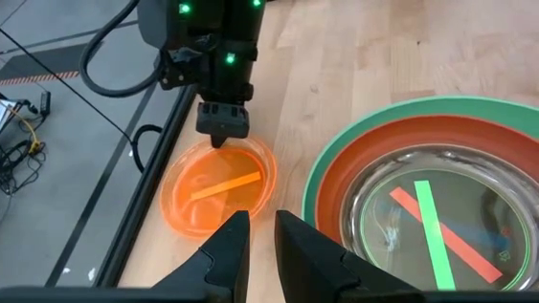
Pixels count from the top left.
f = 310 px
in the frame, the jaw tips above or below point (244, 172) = below
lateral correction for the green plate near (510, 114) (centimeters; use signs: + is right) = 24.9
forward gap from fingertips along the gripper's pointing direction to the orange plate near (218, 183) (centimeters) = 28.5
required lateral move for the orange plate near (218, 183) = left
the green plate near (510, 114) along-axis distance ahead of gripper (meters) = 0.196
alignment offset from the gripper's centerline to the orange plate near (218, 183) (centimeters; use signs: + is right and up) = [-3.3, -9.3]
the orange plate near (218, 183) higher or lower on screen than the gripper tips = higher
